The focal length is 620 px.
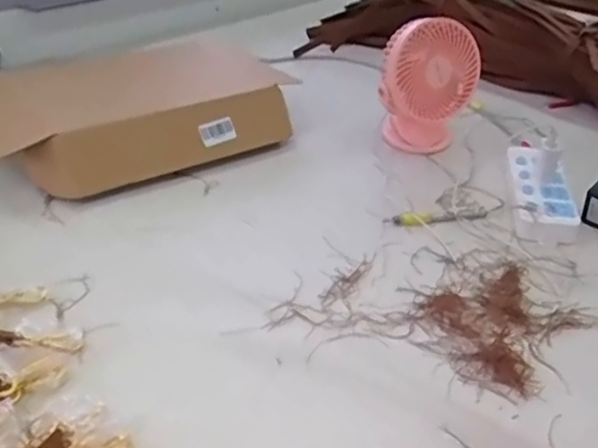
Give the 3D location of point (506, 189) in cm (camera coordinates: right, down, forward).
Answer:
(26.8, -4.5, 78.7)

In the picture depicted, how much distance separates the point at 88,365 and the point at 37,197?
287mm

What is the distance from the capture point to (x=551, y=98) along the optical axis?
1.03m

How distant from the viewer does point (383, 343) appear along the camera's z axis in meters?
0.57

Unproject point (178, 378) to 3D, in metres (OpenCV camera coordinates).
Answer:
(-0.105, 0.135, 0.553)

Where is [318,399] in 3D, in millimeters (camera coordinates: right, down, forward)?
(17, 147, 523)

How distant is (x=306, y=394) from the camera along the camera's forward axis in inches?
20.75

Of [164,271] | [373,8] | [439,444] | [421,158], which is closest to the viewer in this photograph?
[439,444]

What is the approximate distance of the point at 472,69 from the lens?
2.702 feet

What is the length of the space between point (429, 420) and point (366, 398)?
56mm

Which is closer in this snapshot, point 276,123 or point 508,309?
point 508,309

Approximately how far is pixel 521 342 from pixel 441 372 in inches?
3.28

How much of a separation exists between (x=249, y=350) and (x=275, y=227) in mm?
195

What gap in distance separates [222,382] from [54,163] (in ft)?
1.21

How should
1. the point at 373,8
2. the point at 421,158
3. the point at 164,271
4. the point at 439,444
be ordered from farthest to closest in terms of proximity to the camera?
the point at 373,8, the point at 421,158, the point at 164,271, the point at 439,444

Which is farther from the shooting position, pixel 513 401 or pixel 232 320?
pixel 232 320

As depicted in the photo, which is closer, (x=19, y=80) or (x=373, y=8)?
(x=19, y=80)

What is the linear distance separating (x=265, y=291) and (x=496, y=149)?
1.420 ft

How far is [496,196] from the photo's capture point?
0.79 metres

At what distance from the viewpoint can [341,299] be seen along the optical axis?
0.62 m

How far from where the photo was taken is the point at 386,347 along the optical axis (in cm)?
56.4

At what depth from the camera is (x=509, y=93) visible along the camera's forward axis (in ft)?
3.50

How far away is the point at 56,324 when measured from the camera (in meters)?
0.58
